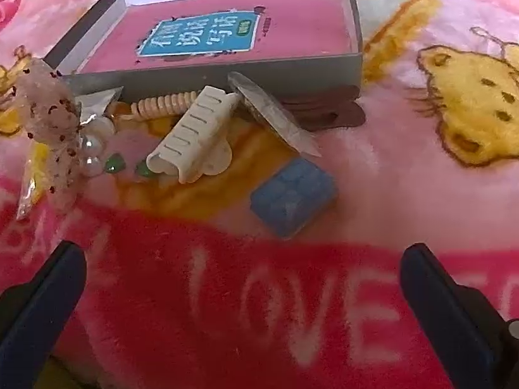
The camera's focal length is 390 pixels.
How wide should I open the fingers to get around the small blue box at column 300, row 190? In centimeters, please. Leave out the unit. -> 4.5
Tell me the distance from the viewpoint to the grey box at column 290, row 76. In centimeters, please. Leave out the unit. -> 29.4
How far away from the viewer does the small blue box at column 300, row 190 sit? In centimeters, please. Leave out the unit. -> 21.4
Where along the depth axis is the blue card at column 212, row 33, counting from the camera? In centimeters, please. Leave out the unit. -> 40.2
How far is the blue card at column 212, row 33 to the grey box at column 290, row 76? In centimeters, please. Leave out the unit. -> 14.3
